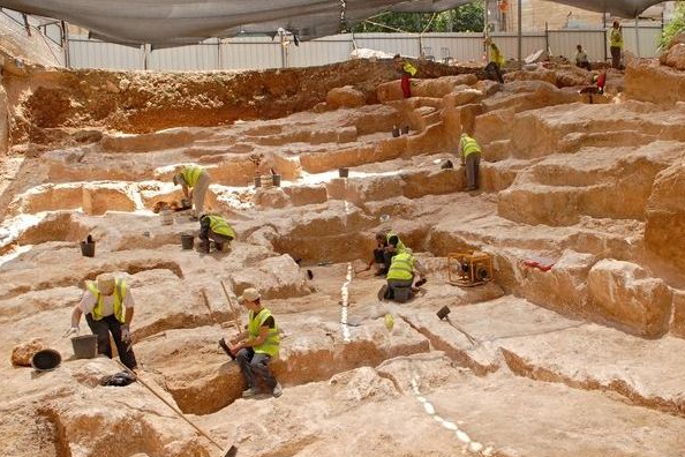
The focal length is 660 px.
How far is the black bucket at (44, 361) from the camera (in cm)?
528.9
